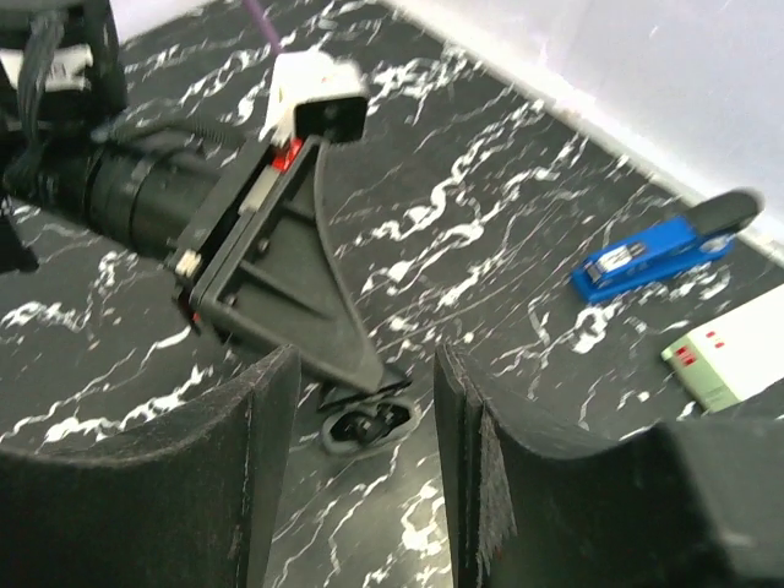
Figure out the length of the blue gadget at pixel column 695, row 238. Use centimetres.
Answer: 15.1 cm
